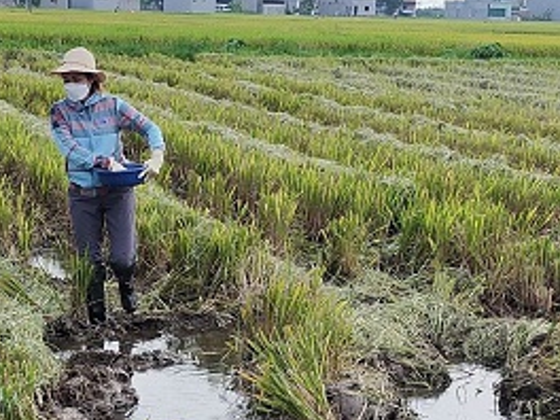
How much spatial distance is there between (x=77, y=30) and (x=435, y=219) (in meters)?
18.8

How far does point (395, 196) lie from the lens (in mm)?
7150

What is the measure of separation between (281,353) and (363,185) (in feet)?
9.71

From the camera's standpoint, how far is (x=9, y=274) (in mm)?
5681

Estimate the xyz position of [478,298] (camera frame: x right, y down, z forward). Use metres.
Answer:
(1.00, 0.45, 5.96)

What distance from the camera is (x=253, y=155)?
8.36 metres

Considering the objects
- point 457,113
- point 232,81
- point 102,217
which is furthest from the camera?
point 232,81

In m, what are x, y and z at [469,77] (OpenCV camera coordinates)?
(3.05, -2.13, 19.32)

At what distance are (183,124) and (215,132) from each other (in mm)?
476

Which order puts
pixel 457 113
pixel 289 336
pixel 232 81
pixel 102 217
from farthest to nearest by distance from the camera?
pixel 232 81, pixel 457 113, pixel 102 217, pixel 289 336

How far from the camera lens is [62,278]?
20.5 feet

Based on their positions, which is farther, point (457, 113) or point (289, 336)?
point (457, 113)

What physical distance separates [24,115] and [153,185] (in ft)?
11.8

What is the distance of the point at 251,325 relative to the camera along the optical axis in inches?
208

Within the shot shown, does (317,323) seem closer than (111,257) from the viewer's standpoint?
Yes

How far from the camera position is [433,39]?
88.3 feet

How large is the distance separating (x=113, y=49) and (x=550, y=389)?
18.8 metres

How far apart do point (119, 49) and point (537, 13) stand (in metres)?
8.65

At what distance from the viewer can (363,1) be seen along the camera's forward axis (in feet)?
69.1

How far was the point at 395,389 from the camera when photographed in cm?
471

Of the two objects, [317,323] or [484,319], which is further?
[484,319]

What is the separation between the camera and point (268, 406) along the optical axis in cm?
444

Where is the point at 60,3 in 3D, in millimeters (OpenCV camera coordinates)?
(-3202, -3016, 17002)
